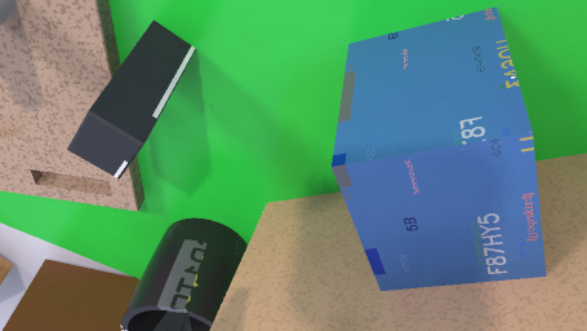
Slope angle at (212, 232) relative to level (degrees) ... 85
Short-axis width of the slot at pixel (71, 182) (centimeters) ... 0.9
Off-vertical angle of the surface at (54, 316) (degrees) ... 0
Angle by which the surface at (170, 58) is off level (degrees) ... 90
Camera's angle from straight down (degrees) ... 42
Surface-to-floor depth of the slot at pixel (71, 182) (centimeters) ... 0.6
